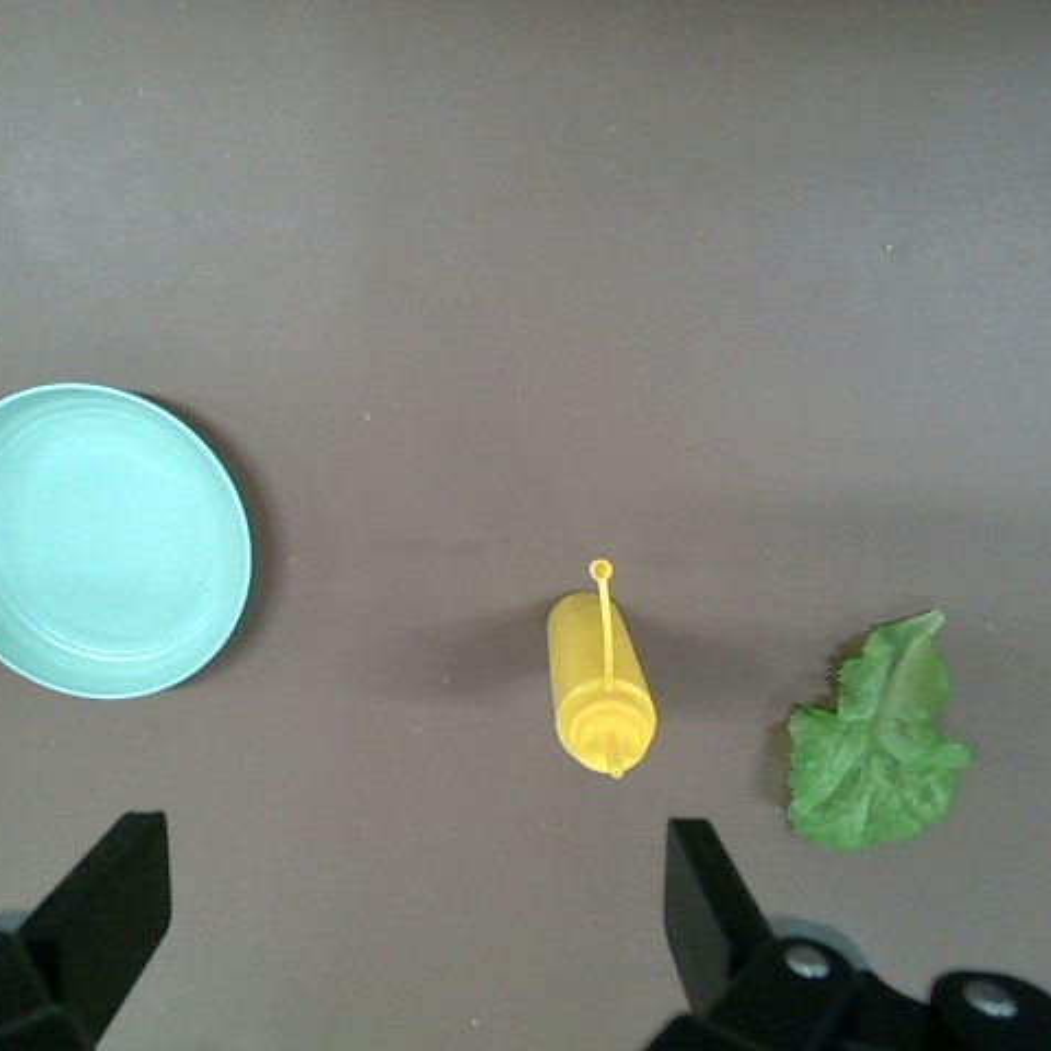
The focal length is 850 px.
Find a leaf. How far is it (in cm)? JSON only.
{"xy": [872, 765], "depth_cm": 54.4}
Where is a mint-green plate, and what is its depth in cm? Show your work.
Pixel: (88, 524)
Endpoints: (90, 386), (90, 697)
Size in the image = 697 - 386 = 311 px
Actual size ≈ 19.7 cm
Depth = focal length · actual size / size in the image = 850 · 19.7 / 311 = 53.8 cm
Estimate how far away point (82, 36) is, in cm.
46.7
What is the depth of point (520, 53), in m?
0.461
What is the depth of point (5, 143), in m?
0.482
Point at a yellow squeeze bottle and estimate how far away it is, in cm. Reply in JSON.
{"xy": [603, 710], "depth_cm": 39.0}
